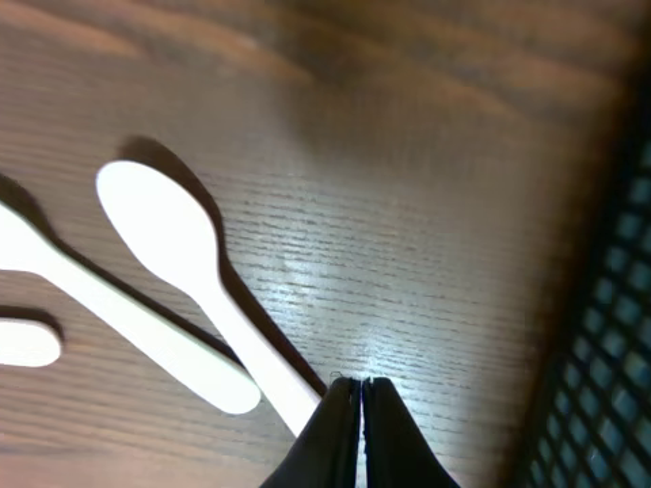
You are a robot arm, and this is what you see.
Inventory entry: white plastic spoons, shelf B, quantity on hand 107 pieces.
Tell me by how much the spot at 190,163 is farther from the camera than the spot at 404,435. Give it in m. Just the number.
Answer:
0.104
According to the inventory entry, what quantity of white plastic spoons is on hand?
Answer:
107 pieces
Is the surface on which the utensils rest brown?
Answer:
Yes, it is brown.
how much further is the spot at 456,307 than the spot at 537,30 from the cam
Give it in m. Just the number.
Answer:
0.036
Can you tell how far the spot at 2,137 is from the camera (m)? Just the number.
Answer:
0.171
How far is the spot seen at 88,289 from me, looking through this camera (m)? Just the number.
Answer:
0.186
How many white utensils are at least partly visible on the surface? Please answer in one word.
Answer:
Three
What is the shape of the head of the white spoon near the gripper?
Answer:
The head of the spoon is oval.
